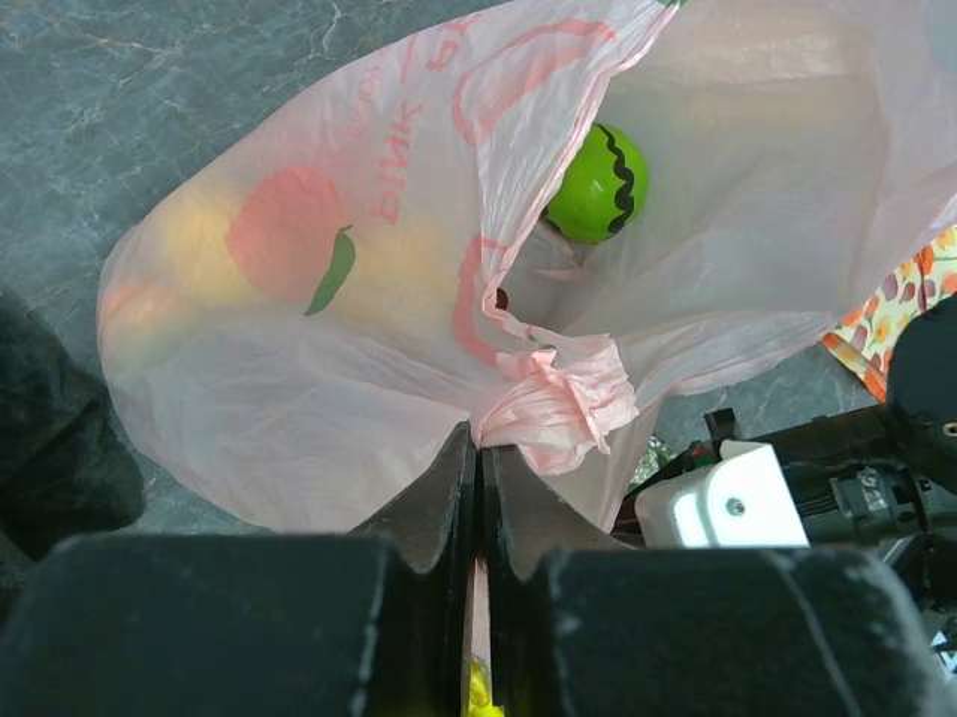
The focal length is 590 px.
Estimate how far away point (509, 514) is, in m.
0.089
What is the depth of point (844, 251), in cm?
26.7
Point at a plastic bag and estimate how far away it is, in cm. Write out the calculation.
Pixel: (299, 344)
Edges: (105, 265), (896, 265)
Apparent size = 896 - 105 = 791 px
Real size ~ 38.7 cm
Distance = focal length * real size / apparent size = 590 * 38.7 / 791 = 28.9 cm
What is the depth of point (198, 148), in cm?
37.7
